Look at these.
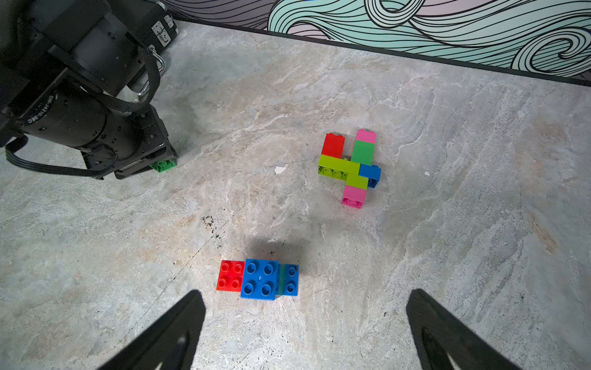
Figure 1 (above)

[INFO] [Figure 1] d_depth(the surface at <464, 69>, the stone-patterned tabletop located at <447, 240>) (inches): 5
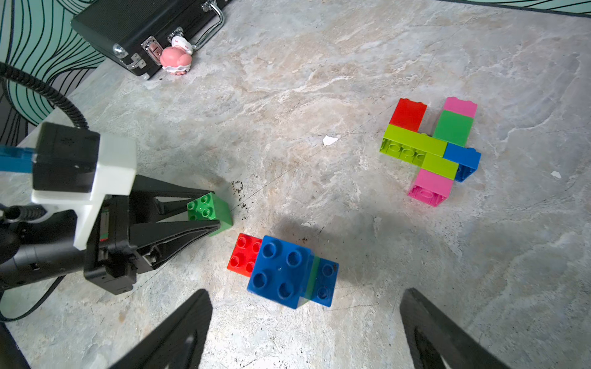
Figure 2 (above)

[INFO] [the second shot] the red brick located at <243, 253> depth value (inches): 8
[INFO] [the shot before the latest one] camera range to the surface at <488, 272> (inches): 12
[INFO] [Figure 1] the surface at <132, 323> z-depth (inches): 11
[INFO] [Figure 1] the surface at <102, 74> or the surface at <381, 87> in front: surface at <102, 74>
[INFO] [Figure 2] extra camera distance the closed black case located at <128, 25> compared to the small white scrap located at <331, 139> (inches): 3
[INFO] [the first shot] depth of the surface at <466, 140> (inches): 15
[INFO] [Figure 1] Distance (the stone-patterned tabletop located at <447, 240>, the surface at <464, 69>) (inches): 14
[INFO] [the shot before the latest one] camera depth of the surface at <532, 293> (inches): 11
